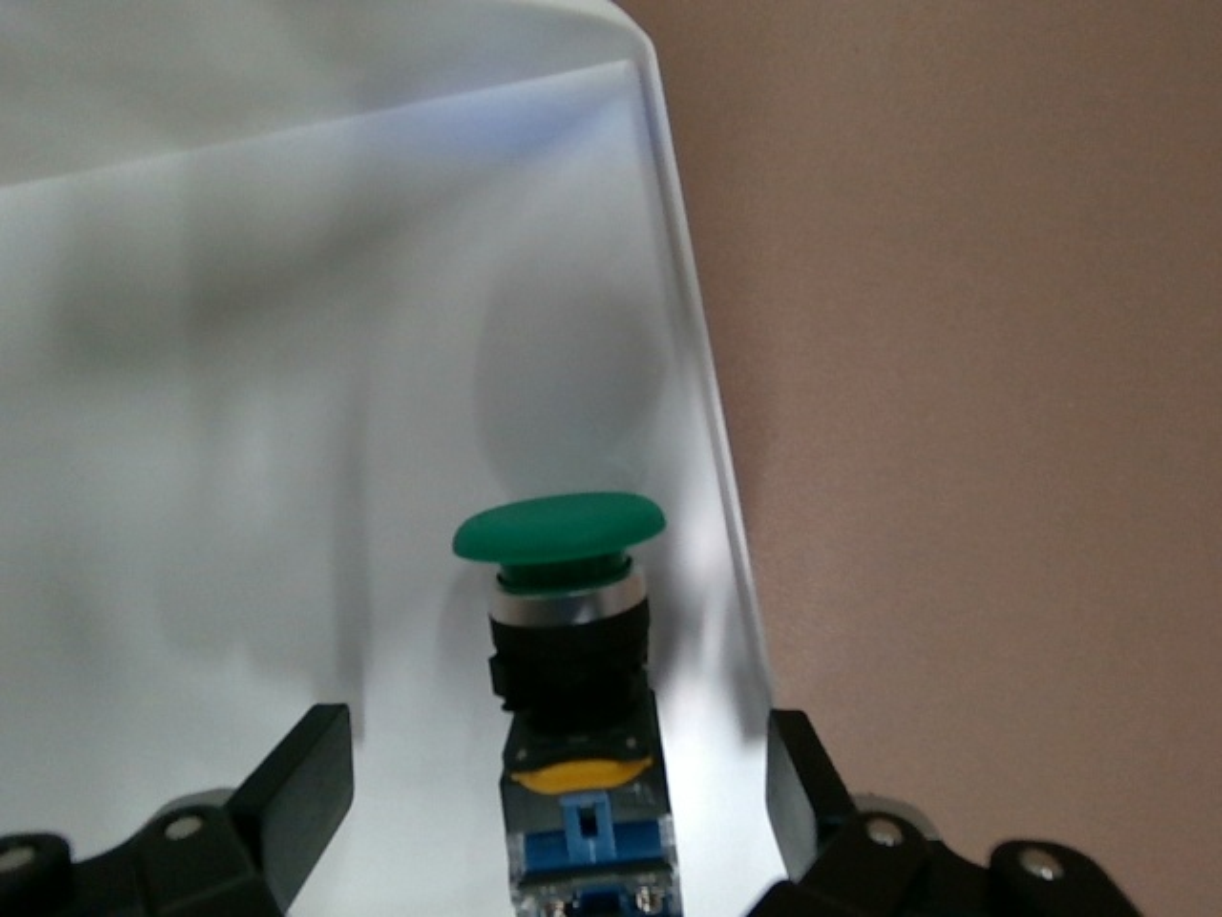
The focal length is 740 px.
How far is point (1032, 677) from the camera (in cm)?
23.7
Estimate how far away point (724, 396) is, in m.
0.23
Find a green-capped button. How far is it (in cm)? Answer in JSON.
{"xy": [548, 543], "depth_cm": 13.2}
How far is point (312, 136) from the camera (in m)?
0.16
